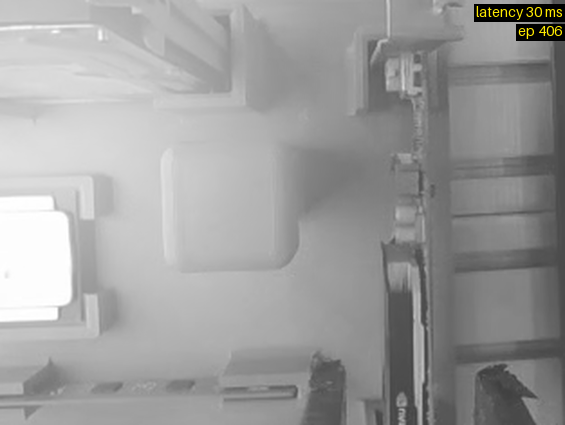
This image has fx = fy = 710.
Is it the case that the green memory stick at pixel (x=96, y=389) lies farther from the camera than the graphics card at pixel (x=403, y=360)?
yes

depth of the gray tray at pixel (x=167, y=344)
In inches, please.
around 12 inches

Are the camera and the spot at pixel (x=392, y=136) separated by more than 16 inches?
no

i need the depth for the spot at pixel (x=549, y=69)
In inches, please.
around 11 inches

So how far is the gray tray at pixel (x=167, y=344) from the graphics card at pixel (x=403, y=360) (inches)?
around 5 inches

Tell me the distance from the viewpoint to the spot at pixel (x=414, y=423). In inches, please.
around 9 inches

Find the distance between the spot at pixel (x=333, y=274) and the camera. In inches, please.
around 12 inches

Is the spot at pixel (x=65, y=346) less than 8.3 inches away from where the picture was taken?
no

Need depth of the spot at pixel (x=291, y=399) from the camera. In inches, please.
around 11 inches

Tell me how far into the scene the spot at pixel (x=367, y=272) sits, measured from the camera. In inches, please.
around 12 inches

